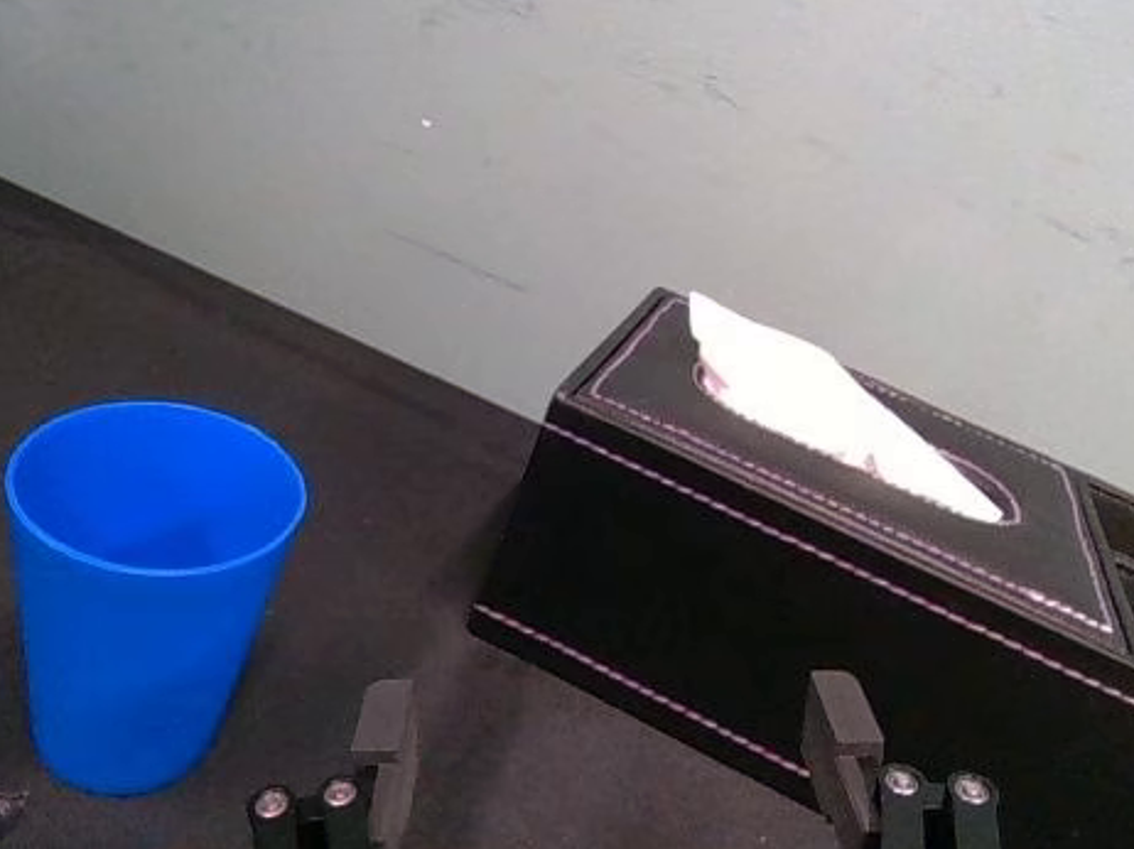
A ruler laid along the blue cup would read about 95 mm.
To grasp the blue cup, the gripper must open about 54 mm.
